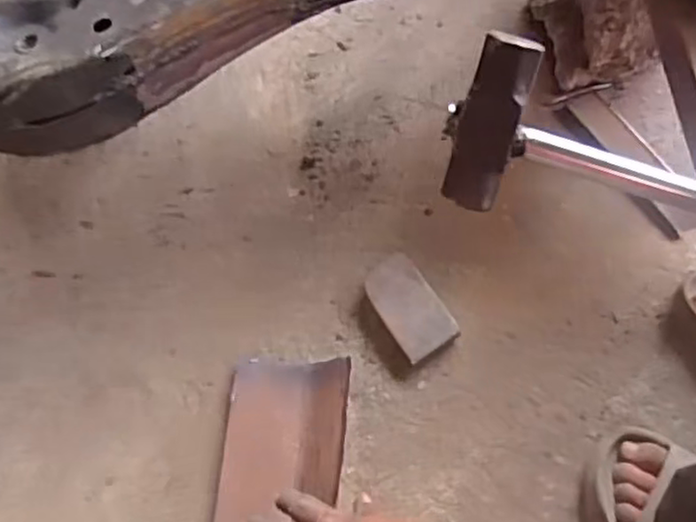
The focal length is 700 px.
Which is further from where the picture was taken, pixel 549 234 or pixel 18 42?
pixel 549 234

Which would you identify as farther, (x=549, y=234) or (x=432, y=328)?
(x=549, y=234)

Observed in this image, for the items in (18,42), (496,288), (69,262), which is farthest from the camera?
(69,262)

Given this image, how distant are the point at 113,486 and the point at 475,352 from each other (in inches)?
13.51

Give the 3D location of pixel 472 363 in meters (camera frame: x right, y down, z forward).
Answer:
(0.122, 0.099, 0.665)

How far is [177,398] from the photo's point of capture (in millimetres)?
685

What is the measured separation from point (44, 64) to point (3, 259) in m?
0.303

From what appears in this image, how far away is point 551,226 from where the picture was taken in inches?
28.75

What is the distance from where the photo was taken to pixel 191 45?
0.599 m

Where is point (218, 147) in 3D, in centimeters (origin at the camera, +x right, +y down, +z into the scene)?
(-13.7, -12.6, 83.8)

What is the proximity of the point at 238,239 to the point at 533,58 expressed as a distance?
440mm

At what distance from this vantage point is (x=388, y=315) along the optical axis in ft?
2.187

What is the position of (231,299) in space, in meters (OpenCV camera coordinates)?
(-0.109, 0.040, 0.734)

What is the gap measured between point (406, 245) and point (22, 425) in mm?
392

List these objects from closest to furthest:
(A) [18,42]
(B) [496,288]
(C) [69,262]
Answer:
(A) [18,42]
(B) [496,288]
(C) [69,262]

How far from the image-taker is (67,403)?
70.5cm

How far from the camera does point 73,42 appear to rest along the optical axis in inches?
22.76

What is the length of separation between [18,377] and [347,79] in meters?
0.470

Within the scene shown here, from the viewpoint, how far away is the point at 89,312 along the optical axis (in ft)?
2.464

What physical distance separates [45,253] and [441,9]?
1.745 feet

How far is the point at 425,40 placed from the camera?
0.889m

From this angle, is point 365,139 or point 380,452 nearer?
point 380,452

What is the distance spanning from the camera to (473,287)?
2.329ft
